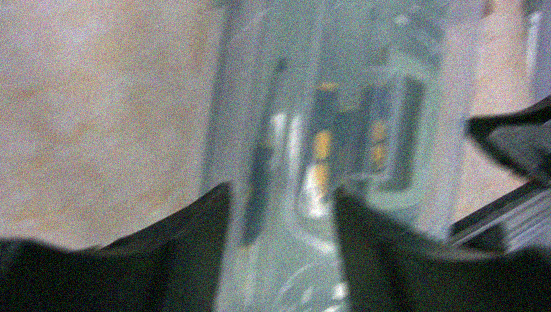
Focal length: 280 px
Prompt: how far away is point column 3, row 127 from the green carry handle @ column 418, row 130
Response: 397 mm

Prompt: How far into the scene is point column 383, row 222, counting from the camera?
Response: 93 mm

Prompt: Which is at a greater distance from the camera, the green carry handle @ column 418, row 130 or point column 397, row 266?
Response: The green carry handle @ column 418, row 130

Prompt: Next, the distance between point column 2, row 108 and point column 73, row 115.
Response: 61 mm

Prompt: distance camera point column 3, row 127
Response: 288 mm

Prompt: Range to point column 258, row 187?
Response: 198 mm

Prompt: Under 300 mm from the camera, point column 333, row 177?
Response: Yes

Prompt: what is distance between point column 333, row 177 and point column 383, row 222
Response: 112 mm

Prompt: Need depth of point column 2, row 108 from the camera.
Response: 287 mm

